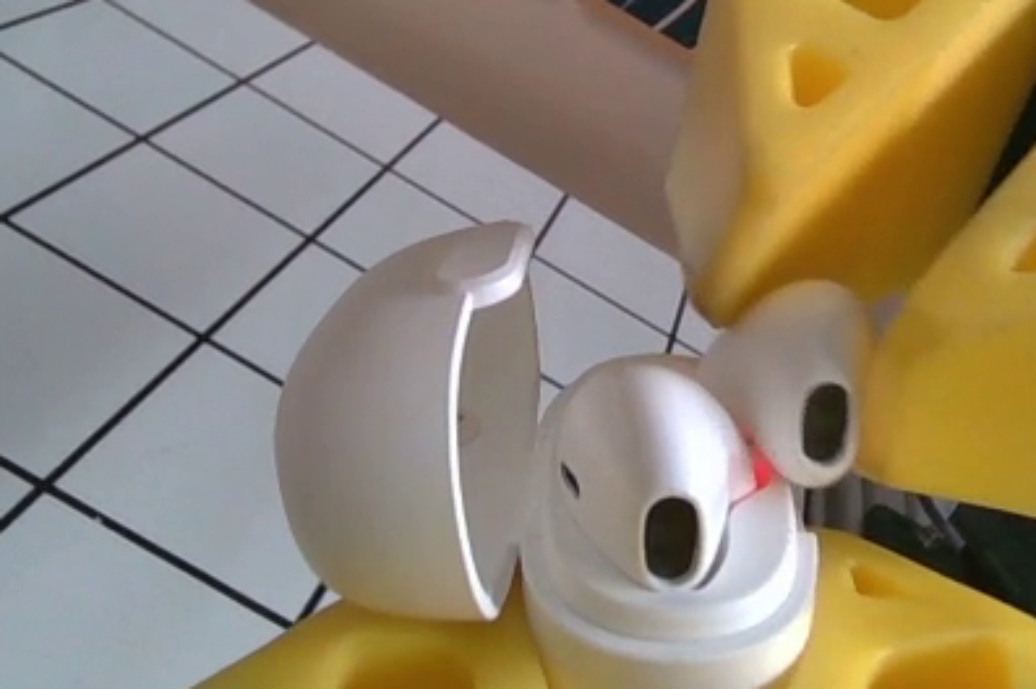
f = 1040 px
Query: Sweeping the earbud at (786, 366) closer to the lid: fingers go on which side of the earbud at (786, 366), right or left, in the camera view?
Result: right
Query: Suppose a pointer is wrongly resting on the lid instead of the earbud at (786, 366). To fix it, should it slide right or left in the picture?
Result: right
